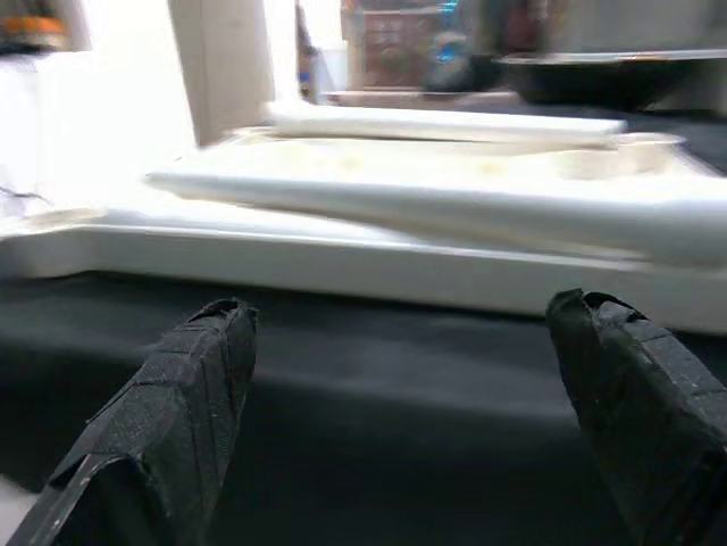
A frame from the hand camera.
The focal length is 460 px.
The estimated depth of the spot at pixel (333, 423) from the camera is 19.1 centimeters.
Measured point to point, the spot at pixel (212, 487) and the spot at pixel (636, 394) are 6.9 centimeters apart.
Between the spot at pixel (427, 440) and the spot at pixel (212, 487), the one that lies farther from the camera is the spot at pixel (427, 440).
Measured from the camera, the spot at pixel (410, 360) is 21.4 centimeters away.
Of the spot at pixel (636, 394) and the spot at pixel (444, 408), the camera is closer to the spot at pixel (636, 394).
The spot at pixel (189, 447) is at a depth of 6.7 centimeters.
